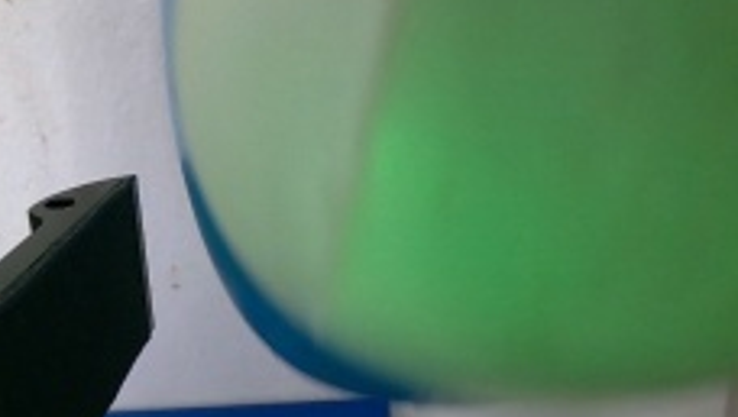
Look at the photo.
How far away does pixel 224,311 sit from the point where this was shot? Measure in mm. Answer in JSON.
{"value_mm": 286}
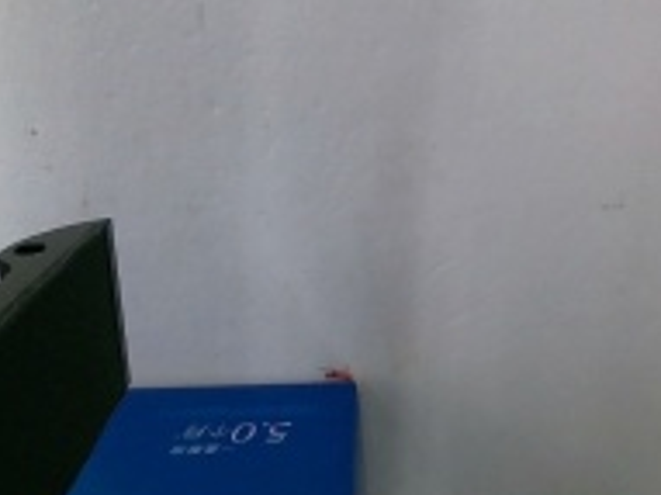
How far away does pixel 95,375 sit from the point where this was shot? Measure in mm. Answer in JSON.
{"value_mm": 96}
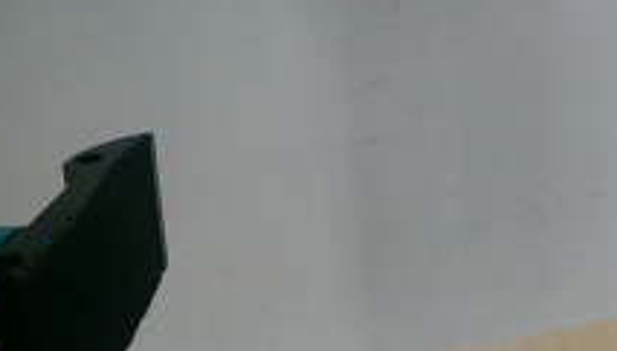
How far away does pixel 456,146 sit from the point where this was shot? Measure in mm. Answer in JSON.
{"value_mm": 288}
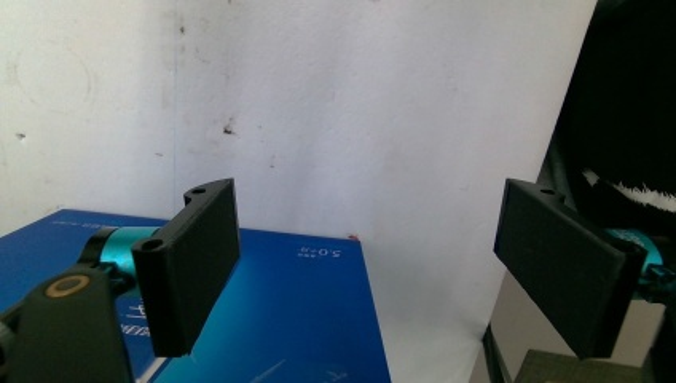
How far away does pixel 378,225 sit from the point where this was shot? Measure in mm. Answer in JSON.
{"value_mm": 302}
